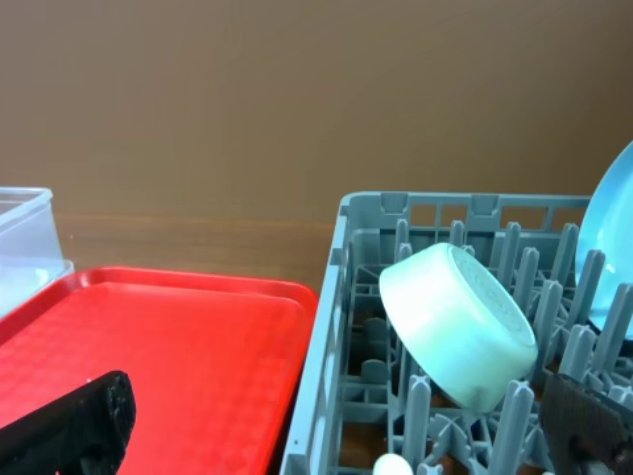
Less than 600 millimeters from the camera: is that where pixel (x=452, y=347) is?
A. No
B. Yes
B. Yes

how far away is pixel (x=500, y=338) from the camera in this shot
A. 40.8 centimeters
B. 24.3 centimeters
B. 24.3 centimeters

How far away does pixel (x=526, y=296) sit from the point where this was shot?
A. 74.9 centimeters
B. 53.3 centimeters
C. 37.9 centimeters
C. 37.9 centimeters

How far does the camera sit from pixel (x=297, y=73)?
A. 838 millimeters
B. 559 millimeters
B. 559 millimeters

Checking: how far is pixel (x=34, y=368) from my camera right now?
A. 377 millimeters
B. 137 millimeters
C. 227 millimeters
A. 377 millimeters

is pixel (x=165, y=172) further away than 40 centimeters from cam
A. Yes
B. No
A. Yes

